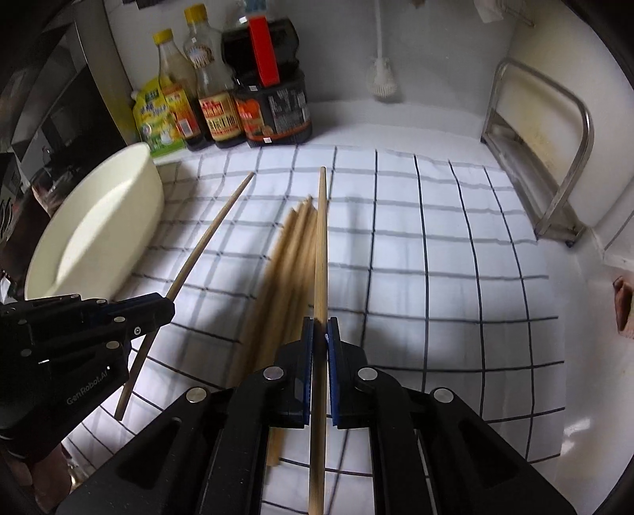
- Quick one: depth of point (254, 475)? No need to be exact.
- 4 cm
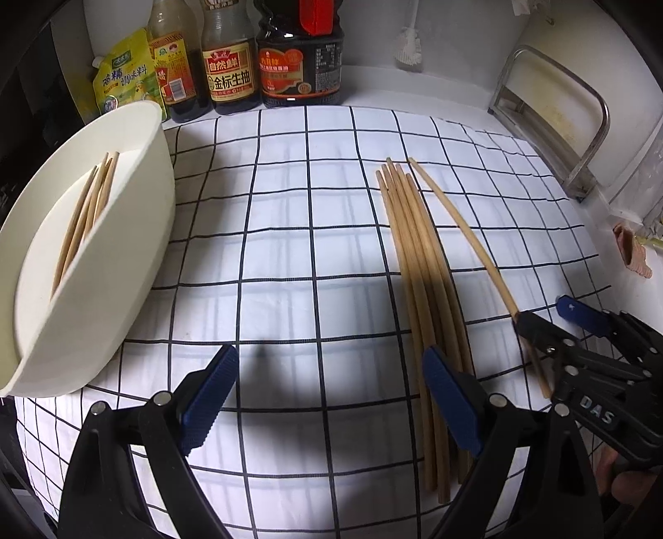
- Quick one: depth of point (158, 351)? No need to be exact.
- 13 cm
